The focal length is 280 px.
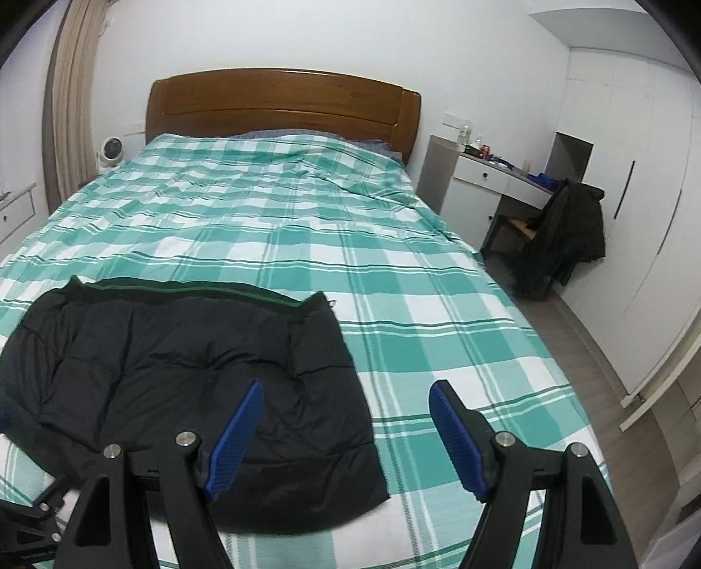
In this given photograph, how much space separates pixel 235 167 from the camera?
3.910 ft

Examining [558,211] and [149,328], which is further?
[558,211]

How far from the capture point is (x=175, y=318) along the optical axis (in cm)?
26.4

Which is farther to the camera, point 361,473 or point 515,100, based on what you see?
point 515,100

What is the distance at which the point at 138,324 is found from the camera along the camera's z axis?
25.0cm

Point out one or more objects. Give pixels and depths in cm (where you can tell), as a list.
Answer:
- bed cover (304,228): 71.3 cm
- wooden headboard (281,106): 146.5 cm
- dark coat (564,232): 137.9 cm
- small fan (110,151)
- white desk (486,174): 150.6 cm

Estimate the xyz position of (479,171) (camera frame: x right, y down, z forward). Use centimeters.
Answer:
(79.3, -70.8, 149.5)

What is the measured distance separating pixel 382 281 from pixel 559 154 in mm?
2472

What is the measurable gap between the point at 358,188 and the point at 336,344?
913mm

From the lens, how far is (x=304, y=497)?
18.3 cm

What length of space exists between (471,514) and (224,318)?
1.164ft

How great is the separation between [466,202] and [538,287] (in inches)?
34.14

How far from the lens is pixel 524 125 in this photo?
5.646 ft

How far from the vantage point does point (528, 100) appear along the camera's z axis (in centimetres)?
158.0

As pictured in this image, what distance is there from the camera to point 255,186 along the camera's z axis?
1017 millimetres

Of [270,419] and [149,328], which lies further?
[149,328]

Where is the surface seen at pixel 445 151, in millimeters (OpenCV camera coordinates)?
(614, -876, 1601)

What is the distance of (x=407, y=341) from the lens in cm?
43.5
